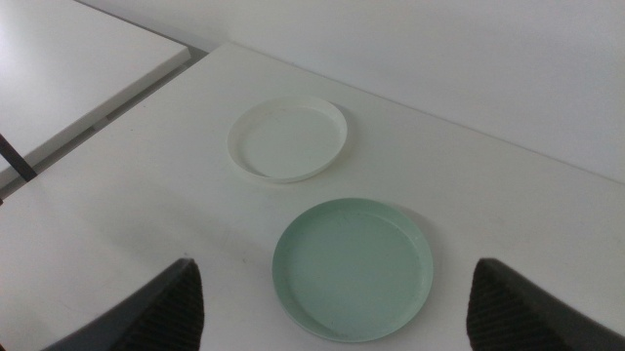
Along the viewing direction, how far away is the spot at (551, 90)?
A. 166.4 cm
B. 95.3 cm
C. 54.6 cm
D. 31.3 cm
C
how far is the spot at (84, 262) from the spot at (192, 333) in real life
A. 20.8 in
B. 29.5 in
A
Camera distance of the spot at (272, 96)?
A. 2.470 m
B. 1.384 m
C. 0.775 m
C
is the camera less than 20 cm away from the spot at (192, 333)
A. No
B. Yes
B
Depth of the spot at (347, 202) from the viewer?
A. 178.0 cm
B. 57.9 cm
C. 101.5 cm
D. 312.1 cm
B
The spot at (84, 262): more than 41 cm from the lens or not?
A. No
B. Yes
B
